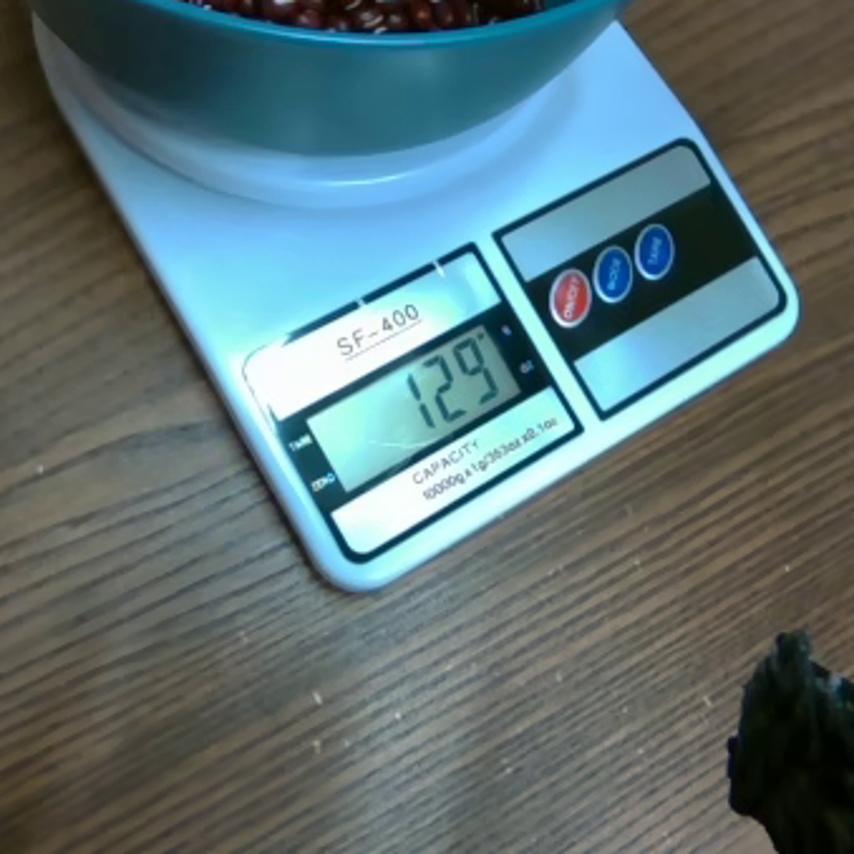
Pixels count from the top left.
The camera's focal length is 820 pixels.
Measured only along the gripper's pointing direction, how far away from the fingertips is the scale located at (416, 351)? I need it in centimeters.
11.7 centimeters
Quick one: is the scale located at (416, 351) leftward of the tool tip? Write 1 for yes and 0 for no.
0
